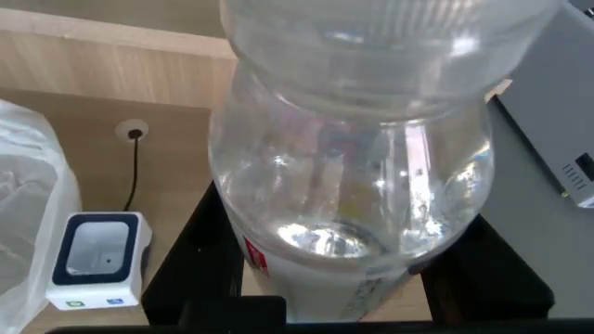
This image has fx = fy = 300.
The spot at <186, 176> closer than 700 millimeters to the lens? yep
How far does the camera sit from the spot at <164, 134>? about 579 millimeters
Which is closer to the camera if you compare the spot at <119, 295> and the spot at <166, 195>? the spot at <119, 295>
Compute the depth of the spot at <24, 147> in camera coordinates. about 391 millimeters
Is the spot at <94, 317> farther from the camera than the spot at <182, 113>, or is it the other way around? the spot at <182, 113>
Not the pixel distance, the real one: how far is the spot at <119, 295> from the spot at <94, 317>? about 56 millimeters
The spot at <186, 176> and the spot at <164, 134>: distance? about 105 millimeters
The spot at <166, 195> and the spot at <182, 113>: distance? about 188 millimeters
